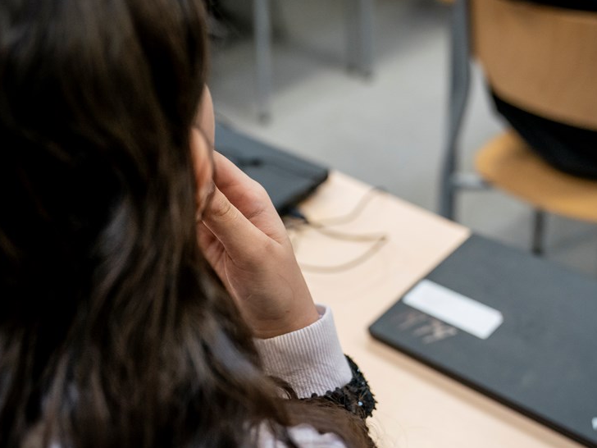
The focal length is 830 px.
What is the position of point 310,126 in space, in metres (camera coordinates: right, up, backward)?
(0.04, 0.31, -2.66)

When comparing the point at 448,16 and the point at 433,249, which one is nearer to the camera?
the point at 433,249

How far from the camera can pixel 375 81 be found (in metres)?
2.91

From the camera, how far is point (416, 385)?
89 centimetres

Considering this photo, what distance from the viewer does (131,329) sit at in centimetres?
51

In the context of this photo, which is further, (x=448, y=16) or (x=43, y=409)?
(x=448, y=16)

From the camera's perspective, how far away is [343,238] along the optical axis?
110 cm

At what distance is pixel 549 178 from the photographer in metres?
1.62

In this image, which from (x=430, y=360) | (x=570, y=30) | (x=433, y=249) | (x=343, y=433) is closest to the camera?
(x=343, y=433)

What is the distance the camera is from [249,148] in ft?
3.89

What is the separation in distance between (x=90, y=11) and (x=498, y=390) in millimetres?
589

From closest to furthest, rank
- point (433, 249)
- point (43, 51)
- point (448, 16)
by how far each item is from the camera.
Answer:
point (43, 51) < point (433, 249) < point (448, 16)

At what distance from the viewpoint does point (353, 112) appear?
2.73 metres

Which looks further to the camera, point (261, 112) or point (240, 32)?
point (240, 32)

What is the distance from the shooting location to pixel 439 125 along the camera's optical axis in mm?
2628

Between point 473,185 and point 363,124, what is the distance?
0.96m

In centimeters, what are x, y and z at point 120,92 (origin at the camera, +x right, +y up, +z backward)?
(-10, 7, -46)

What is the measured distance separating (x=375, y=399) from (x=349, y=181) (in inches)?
17.9

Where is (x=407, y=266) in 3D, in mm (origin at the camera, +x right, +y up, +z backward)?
(138, -54, -1048)

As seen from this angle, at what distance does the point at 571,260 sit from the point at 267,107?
44.4 inches

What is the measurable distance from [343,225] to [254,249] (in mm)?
372

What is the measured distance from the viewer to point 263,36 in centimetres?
260

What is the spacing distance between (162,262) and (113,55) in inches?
5.1
